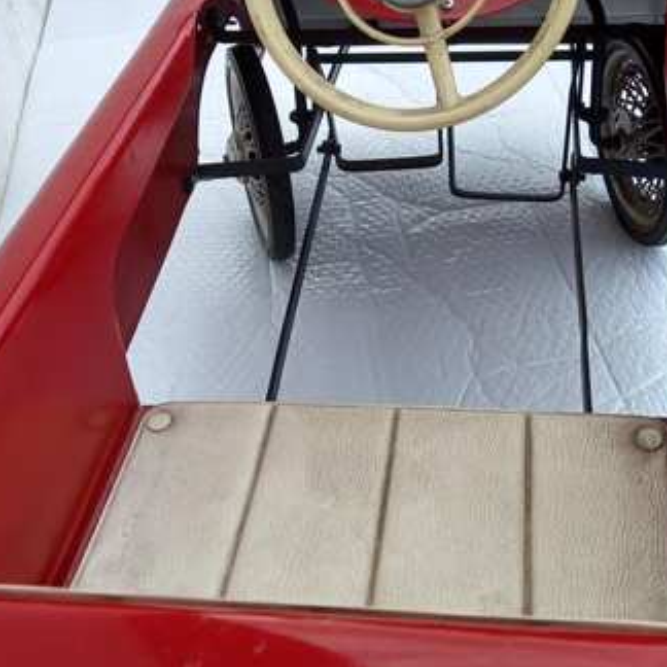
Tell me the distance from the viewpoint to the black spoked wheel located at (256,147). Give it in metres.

Approx. 1.20m.

